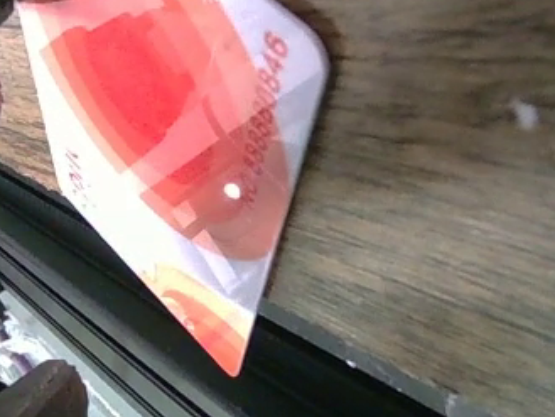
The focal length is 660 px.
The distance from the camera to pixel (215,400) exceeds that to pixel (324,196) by 75 millimeters.
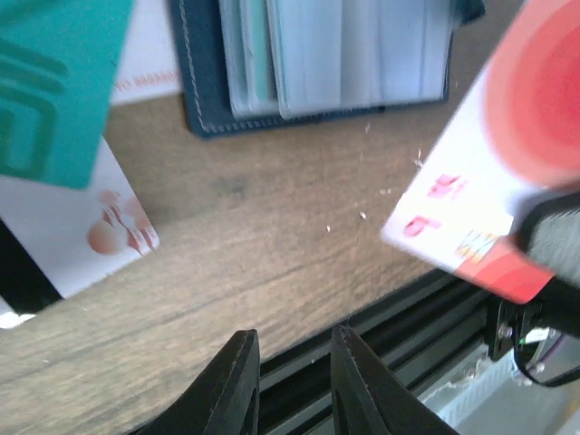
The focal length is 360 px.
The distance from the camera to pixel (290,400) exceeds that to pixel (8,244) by 92 millimeters.
